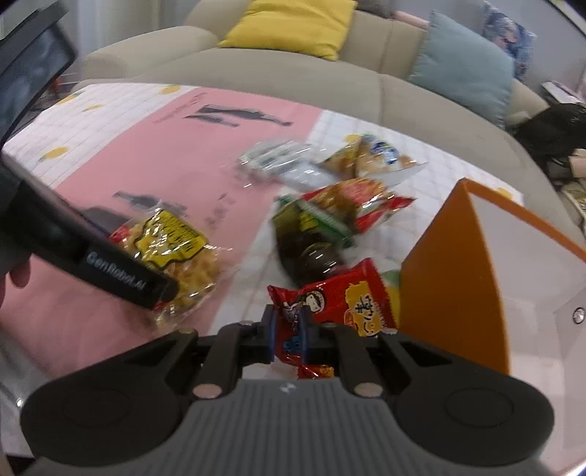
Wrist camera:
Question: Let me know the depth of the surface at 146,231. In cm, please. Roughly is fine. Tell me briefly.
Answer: Roughly 19 centimetres from the viewpoint.

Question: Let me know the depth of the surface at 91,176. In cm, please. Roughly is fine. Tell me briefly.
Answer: Roughly 29 centimetres from the viewpoint.

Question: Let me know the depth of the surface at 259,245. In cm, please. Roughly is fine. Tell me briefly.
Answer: Roughly 26 centimetres from the viewpoint.

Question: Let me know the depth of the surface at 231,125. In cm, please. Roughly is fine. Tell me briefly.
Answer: Roughly 40 centimetres from the viewpoint.

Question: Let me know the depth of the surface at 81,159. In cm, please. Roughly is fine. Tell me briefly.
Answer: Roughly 31 centimetres from the viewpoint.

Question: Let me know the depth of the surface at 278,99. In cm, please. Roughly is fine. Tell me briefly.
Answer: Roughly 51 centimetres from the viewpoint.

